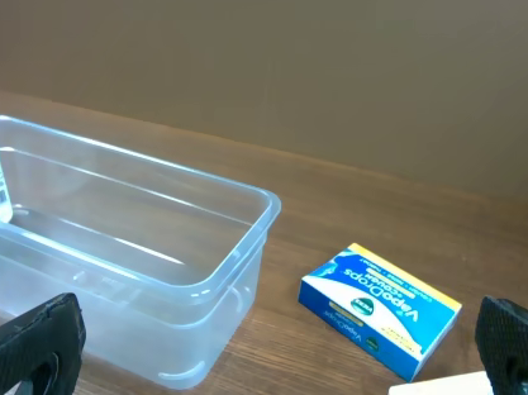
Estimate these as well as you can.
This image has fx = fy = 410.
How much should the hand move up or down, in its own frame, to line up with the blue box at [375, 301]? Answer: 169 mm down
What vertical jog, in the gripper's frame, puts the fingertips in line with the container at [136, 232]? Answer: 152 mm down
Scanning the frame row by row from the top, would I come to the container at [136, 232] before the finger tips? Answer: yes
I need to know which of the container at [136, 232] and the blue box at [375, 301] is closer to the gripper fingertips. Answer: the blue box
